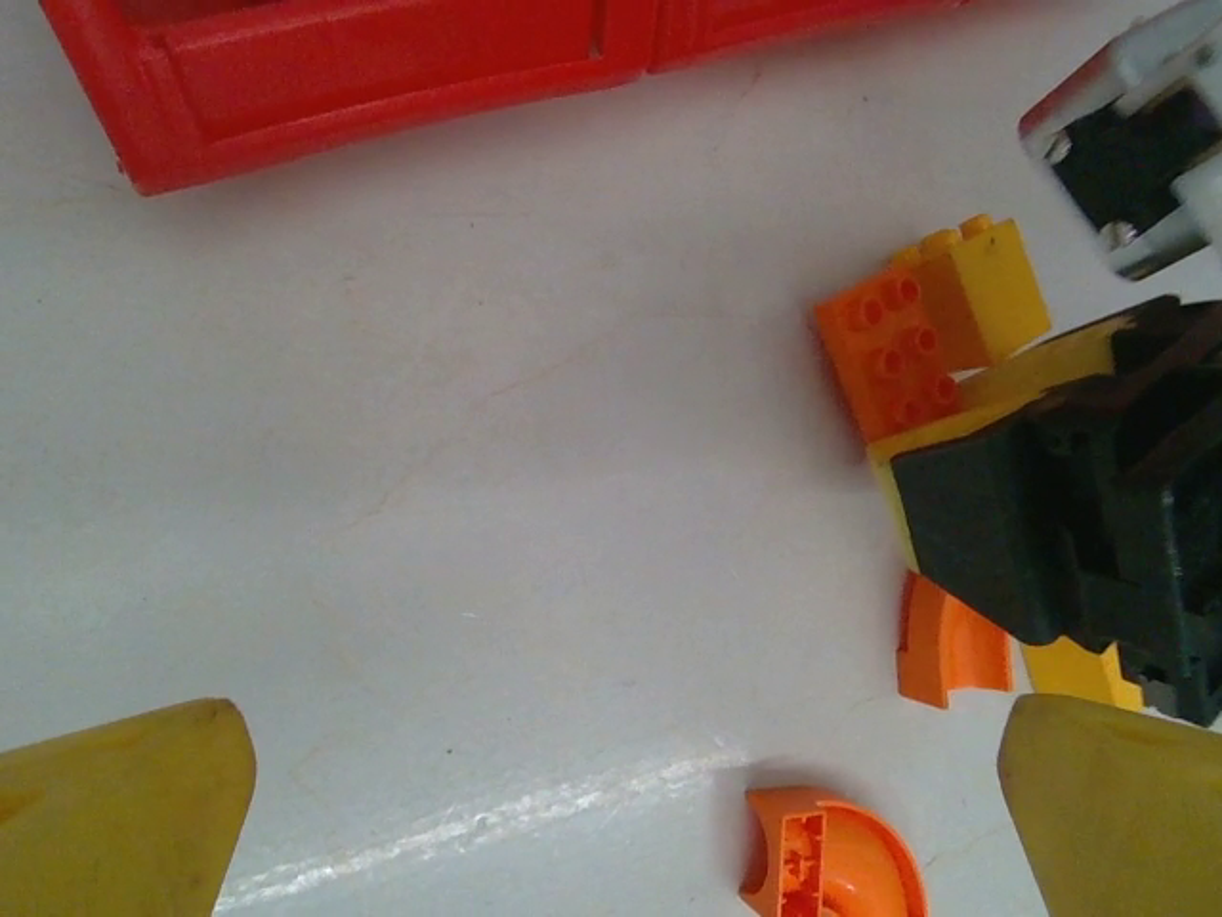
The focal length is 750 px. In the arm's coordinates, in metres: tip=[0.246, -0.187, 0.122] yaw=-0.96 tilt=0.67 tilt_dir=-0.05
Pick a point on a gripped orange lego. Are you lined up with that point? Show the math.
Gripped orange lego: at (894, 354)
Spot straight below the gripper: (441, 623)
Offset right in the image ≈ 0.132 m
Offset up in the image ≈ 0.074 m
Image right, in the arm's axes = (cos(yaw), sin(yaw)) = (cos(-0.96), sin(-0.96)) = (0.574, -0.819)
Image up, in the arm's axes = (-sin(yaw), cos(yaw)) = (0.819, 0.574)
Move = offset right × image right + offset up × image up = 0.132 × (0.574, -0.819) + 0.074 × (0.819, 0.574) = (0.136, -0.066) m
Goal = tip + move = (0.246, -0.187) + (0.136, -0.066) = (0.382, -0.253) m
Length of the move = √(0.136² + (-0.066)²) = 0.151 m
Lined up (within 0.02 m)? 0.151 ≥ 0.02, so no
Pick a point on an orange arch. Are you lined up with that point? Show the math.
Orange arch: at (831, 860)
Spot straight below the gripper: (441, 623)
Offset right in the image ≈ 0.113 m
Offset up in the image ≈ -0.078 m
Image right, in the arm's axes = (cos(yaw), sin(yaw)) = (cos(-0.96), sin(-0.96)) = (0.574, -0.819)
Image up, in the arm's axes = (-sin(yaw), cos(yaw)) = (0.819, 0.574)
Move = offset right × image right + offset up × image up = 0.113 × (0.574, -0.819) + (-0.078) × (0.819, 0.574) = (0.001, -0.137) m
Goal = tip + move = (0.246, -0.187) + (0.001, -0.137) = (0.247, -0.324) m
Length of the move = √(0.001² + (-0.137)²) = 0.137 m
Lined up (within 0.02 m)? 0.137 ≥ 0.02, so no
